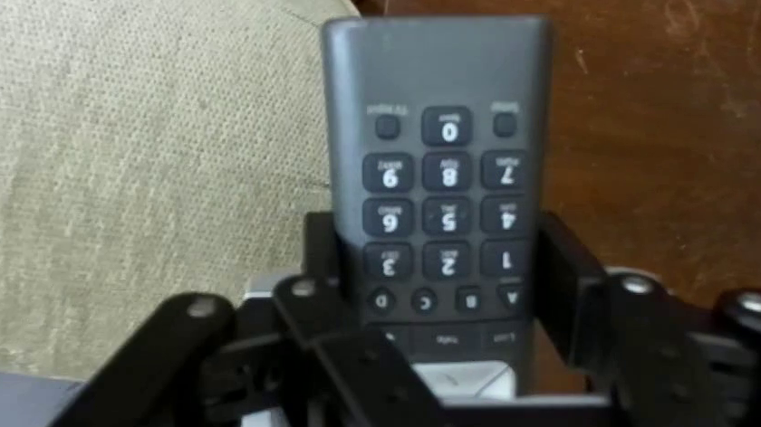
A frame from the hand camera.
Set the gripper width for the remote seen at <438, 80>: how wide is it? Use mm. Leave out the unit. 46
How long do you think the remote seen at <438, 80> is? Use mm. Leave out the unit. 79
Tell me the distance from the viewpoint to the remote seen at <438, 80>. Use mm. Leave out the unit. 142
